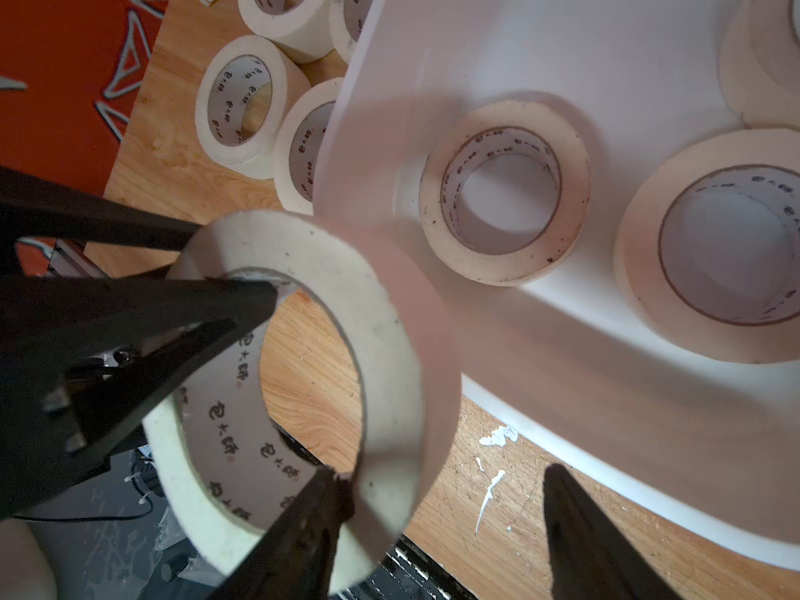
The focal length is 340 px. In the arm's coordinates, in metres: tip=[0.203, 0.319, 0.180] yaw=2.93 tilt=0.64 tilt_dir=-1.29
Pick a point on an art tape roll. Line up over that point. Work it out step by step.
Art tape roll: pixel (771, 194)
Spot straight below the gripper: (441, 484)
Error right in the image ≈ 0.151 m
Error up in the image ≈ 0.113 m
Image right, in the arm's axes = (cos(yaw), sin(yaw)) = (cos(2.93), sin(2.93)) = (-0.978, 0.210)
Image up, in the arm's axes = (-sin(yaw), cos(yaw)) = (-0.210, -0.978)
Move = error right * image right + error up * image up = 0.151 * (-0.978, 0.210) + 0.113 * (-0.210, -0.978) = (-0.171, -0.079) m
Goal = tip + move = (0.203, 0.319) + (-0.171, -0.079) = (0.032, 0.240) m
Length of the move = sqrt((-0.171)^2 + (-0.079)^2) = 0.188 m
Lined up before the move (within 0.02 m)? 0.188 >= 0.02, so no
